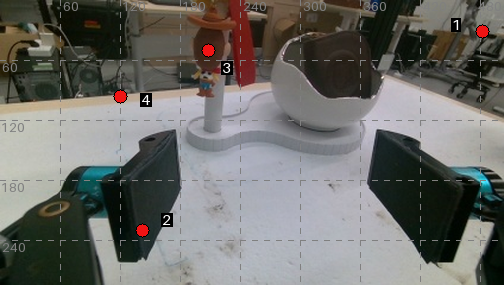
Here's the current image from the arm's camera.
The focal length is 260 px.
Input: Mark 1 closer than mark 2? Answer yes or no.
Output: no
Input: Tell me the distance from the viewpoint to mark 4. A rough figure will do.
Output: 38 cm
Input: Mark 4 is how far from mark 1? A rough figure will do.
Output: 489 cm
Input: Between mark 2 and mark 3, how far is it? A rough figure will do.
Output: 18 cm
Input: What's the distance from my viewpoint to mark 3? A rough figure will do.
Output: 22 cm
